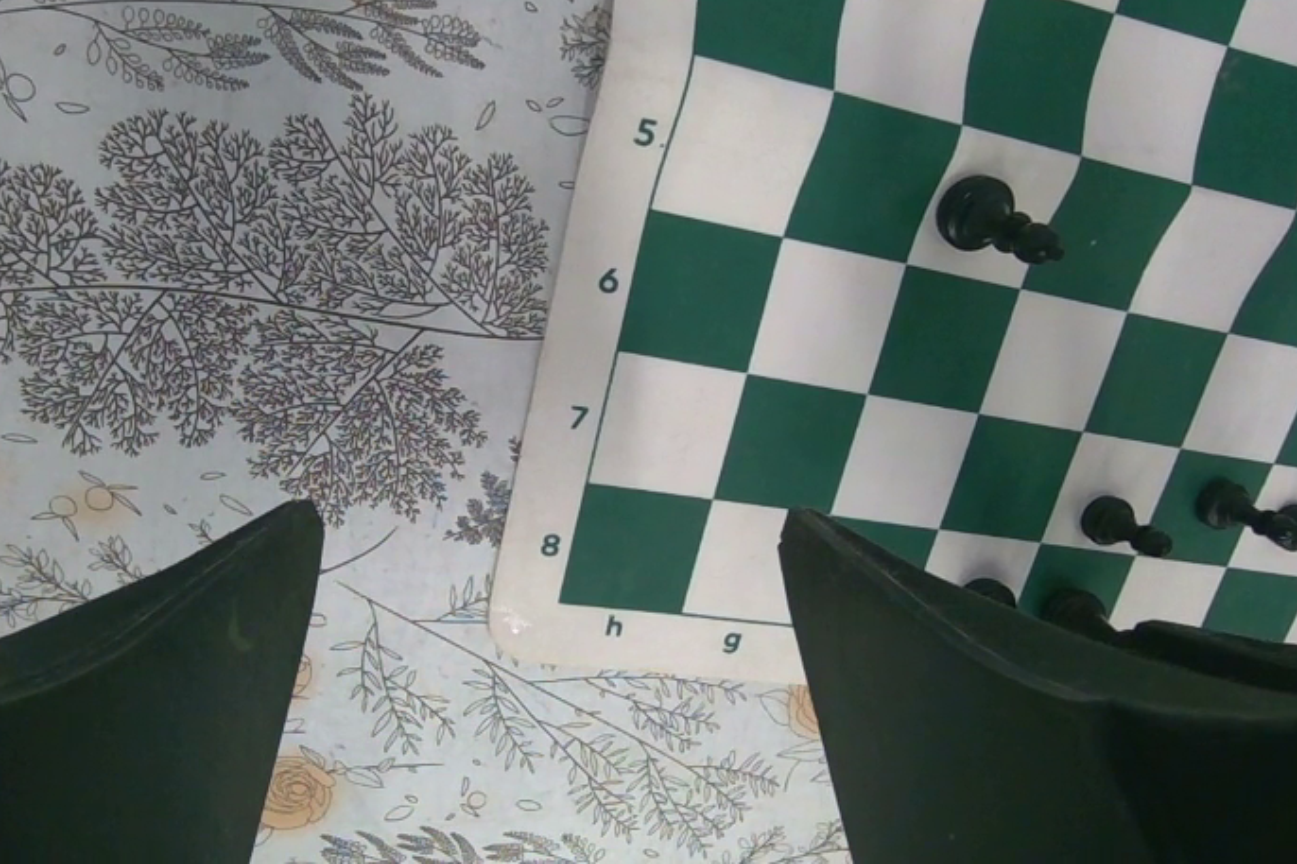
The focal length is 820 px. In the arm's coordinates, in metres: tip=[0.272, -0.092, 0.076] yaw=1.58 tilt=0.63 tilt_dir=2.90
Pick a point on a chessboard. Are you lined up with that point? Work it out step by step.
Chessboard: at (804, 358)
Spot straight below the gripper: (510, 421)
Error right in the picture ~ 0.081 m
Error up in the picture ~ 0.015 m
Picture right, in the arm's axes = (cos(yaw), sin(yaw)) = (cos(1.58), sin(1.58)) = (-0.009, 1.000)
Picture up, in the arm's axes = (-sin(yaw), cos(yaw)) = (-1.000, -0.009)
Move = error right * picture right + error up * picture up = 0.081 * (-0.009, 1.000) + 0.015 * (-1.000, -0.009) = (-0.016, 0.081) m
Target = tip + move = (0.272, -0.092) + (-0.016, 0.081) = (0.256, -0.011) m
Length of the move = sqrt((-0.016)**2 + 0.081**2) = 0.083 m
Lined up (within 0.02 m)? 0.083 >= 0.02, so no
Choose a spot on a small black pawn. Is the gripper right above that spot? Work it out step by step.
Small black pawn: at (982, 222)
Spot straight below the gripper: (510, 421)
Error right in the picture ~ 0.120 m
Error up in the picture ~ 0.052 m
Picture right, in the arm's axes = (cos(yaw), sin(yaw)) = (cos(1.58), sin(1.58)) = (-0.009, 1.000)
Picture up, in the arm's axes = (-sin(yaw), cos(yaw)) = (-1.000, -0.009)
Move = error right * picture right + error up * picture up = 0.120 * (-0.009, 1.000) + 0.052 * (-1.000, -0.009) = (-0.053, 0.120) m
Target = tip + move = (0.272, -0.092) + (-0.053, 0.120) = (0.219, 0.028) m
Length of the move = sqrt((-0.053)**2 + 0.120**2) = 0.131 m
Lined up (within 0.02 m)? 0.131 >= 0.02, so no
